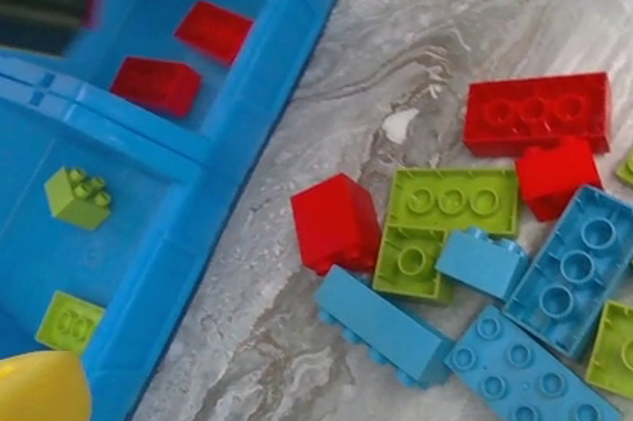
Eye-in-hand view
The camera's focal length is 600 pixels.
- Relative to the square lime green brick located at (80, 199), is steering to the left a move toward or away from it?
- Toward.
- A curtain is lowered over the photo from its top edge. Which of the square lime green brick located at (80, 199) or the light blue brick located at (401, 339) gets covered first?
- The square lime green brick.
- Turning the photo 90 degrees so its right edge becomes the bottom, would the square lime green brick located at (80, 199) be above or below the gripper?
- Above.
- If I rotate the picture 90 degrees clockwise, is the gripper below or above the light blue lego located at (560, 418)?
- Above.
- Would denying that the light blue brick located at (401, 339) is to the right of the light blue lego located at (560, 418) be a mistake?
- No.
